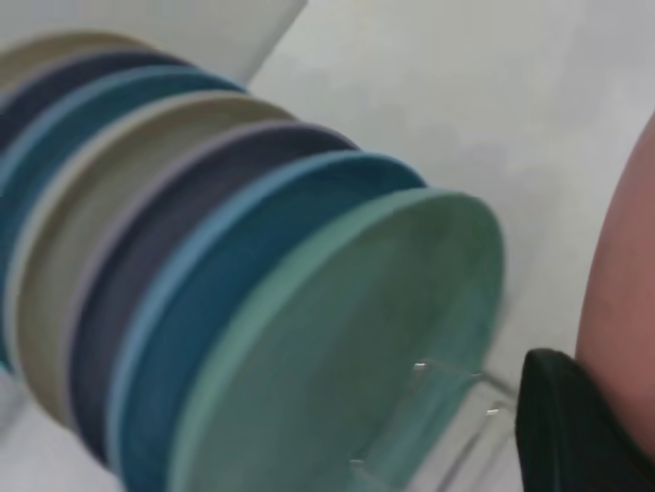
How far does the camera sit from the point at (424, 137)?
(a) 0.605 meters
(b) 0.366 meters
b
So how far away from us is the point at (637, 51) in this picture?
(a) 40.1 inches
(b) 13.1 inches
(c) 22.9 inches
b
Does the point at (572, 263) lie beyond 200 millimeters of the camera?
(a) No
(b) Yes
b
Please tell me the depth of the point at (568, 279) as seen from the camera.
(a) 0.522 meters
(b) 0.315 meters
b
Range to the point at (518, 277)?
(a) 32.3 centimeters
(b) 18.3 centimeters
a
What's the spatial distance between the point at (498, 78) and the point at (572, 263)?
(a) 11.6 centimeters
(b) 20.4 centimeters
a
